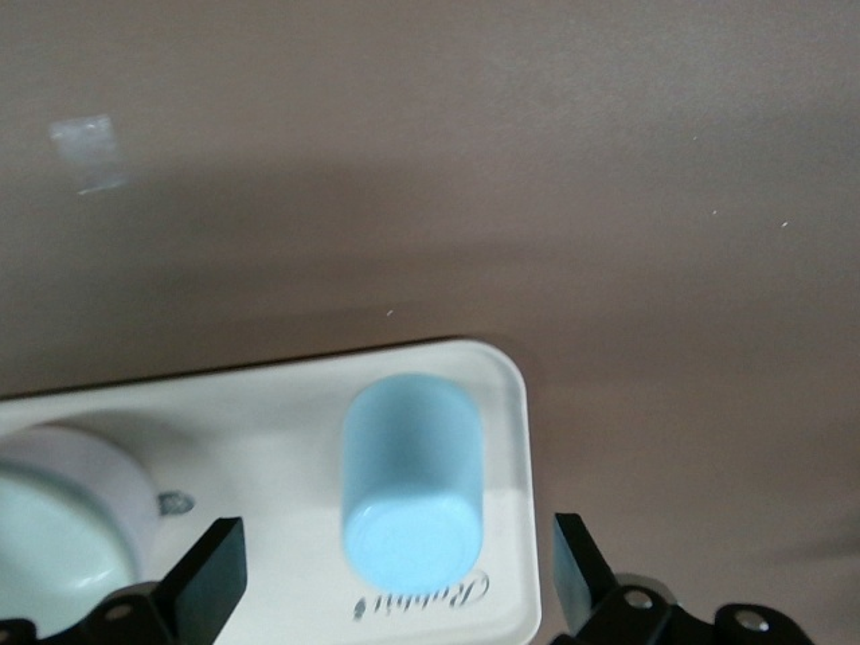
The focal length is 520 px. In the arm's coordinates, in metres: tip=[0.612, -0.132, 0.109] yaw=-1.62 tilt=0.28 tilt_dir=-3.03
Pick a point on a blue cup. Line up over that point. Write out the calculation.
Blue cup: pixel (411, 492)
Going straight down, the gripper lands at: (402, 462)
Error right in the image ≈ 0.003 m
Error up in the image ≈ -0.005 m
Image right, in the arm's axes = (cos(yaw), sin(yaw)) = (cos(-1.62), sin(-1.62)) = (-0.049, -0.999)
Image up, in the arm's axes = (-sin(yaw), cos(yaw)) = (0.999, -0.049)
Move = error right * image right + error up * image up = 0.003 * (-0.049, -0.999) + (-0.005) * (0.999, -0.049) = (-0.005, -0.003) m
Target = tip + move = (0.612, -0.132) + (-0.005, -0.003) = (0.607, -0.135) m
Length of the move = sqrt((-0.005)^2 + (-0.003)^2) = 0.006 m
Already lined up (within 0.02 m)? 0.006 < 0.02, so yes
